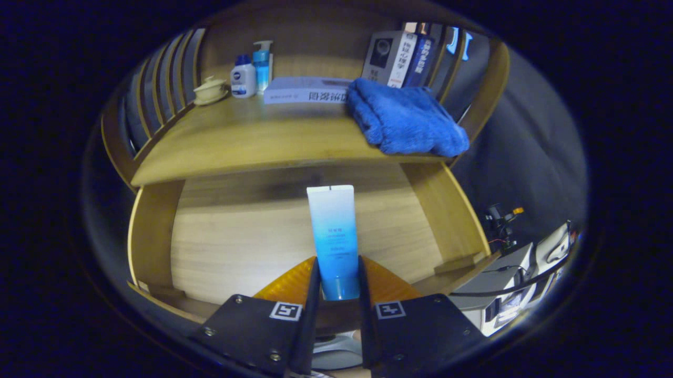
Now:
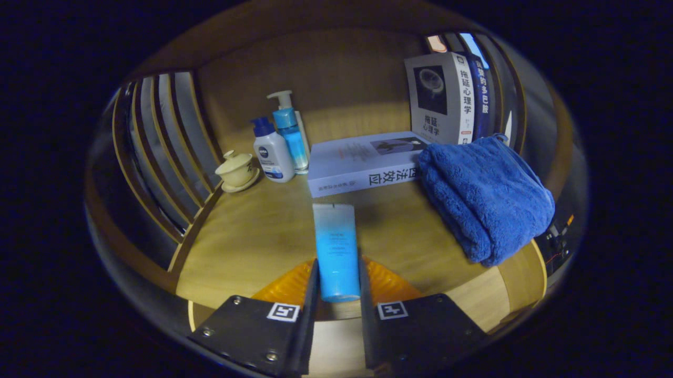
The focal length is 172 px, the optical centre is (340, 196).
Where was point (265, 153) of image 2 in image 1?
[237, 76]
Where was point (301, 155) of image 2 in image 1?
[264, 81]
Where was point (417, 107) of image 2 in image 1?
[368, 64]
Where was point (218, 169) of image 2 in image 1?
[196, 88]
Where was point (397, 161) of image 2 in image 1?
[334, 88]
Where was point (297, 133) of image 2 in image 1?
[266, 67]
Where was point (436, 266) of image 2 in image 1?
[338, 143]
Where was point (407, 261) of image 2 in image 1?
[316, 137]
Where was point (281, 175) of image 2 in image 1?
[244, 92]
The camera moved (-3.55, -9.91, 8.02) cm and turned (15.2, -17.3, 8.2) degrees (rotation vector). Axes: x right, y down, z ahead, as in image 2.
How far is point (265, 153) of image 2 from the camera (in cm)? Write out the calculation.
Same point in image 1: (237, 76)
Lens distortion: too large to triangulate
Depth by eye ≈ 25.5 cm
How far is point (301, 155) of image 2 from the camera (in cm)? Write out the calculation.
Same point in image 1: (264, 81)
Lens distortion: too large to triangulate
Depth by eye ≈ 29.7 cm
